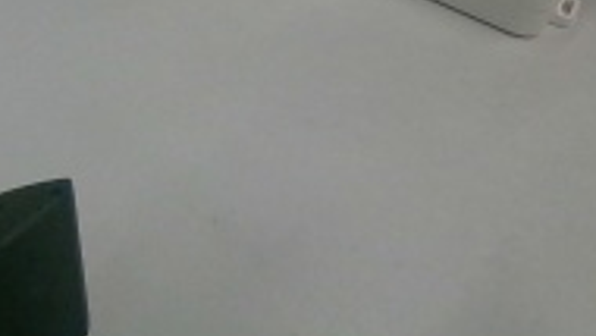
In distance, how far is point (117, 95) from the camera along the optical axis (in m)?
0.22

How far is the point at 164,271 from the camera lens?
0.17m

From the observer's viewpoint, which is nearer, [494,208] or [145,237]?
[145,237]

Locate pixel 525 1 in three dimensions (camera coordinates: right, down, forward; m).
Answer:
(0.090, -0.066, 0.262)

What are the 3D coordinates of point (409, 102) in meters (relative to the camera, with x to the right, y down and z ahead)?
(0.039, -0.023, 0.234)

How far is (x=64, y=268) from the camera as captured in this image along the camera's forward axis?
80mm

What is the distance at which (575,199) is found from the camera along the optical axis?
0.693 ft

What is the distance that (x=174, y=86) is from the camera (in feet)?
0.73

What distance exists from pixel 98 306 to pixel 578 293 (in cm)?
12.7

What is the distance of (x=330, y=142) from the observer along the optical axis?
0.21 m

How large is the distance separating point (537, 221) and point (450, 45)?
89mm

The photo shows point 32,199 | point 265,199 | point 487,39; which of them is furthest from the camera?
point 487,39

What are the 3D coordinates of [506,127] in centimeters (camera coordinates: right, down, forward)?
(7.3, -1.4, 23.2)

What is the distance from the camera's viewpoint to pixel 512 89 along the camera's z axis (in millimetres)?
248

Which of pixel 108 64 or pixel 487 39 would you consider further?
pixel 487 39

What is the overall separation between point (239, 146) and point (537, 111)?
11.1 cm

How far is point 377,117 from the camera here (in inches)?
8.89

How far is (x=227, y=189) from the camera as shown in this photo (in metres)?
0.20

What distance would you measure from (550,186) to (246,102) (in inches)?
4.03

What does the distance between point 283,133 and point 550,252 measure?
8.8 centimetres

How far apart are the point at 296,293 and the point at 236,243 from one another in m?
0.02

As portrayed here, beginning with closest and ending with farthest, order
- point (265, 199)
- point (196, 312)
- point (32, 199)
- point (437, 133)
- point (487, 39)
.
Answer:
point (32, 199) → point (196, 312) → point (265, 199) → point (437, 133) → point (487, 39)

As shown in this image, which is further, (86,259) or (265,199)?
(265,199)
